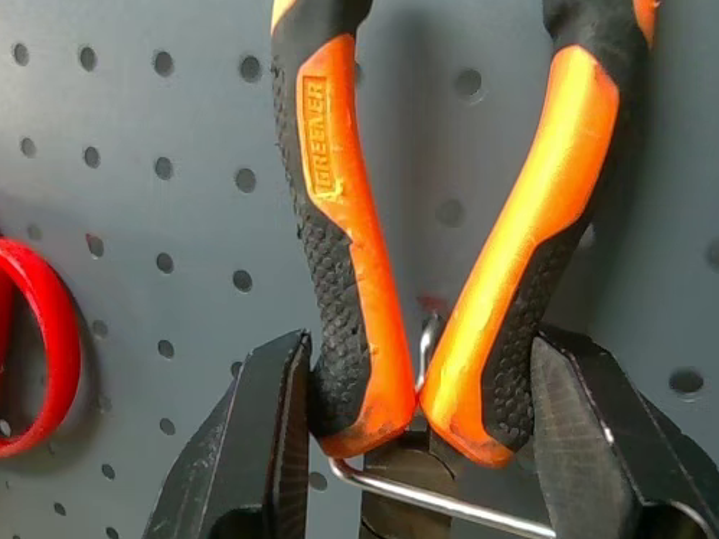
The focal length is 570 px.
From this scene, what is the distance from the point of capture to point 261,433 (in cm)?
7.1

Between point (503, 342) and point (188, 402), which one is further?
point (188, 402)

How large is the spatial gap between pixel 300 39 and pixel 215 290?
75 mm

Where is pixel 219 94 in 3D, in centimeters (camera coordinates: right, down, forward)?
(-3.2, -3.9, 13.0)

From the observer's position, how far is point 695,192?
9.8 centimetres

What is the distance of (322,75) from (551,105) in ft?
0.111

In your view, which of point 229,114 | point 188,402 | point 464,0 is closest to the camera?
point 464,0

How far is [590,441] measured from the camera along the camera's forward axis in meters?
0.070

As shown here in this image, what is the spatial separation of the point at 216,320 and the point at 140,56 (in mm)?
66

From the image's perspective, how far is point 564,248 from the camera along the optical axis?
0.085 m

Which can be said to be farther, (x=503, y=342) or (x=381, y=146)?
(x=381, y=146)

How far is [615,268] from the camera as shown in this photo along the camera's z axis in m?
0.105

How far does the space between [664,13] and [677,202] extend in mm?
31

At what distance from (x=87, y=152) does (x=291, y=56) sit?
0.089 m

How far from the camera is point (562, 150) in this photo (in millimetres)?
81

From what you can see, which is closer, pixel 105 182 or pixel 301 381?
pixel 301 381

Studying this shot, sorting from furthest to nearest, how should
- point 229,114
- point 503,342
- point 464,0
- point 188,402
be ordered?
1. point 188,402
2. point 229,114
3. point 464,0
4. point 503,342

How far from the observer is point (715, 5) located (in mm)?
92

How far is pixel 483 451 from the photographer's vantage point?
87 mm

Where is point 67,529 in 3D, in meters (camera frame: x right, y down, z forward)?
(-0.100, 0.089, 0.188)

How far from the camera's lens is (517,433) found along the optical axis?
0.288 ft

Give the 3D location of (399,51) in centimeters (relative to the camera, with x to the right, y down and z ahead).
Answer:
(0.8, -4.2, 11.2)

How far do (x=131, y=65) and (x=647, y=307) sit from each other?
0.126 m
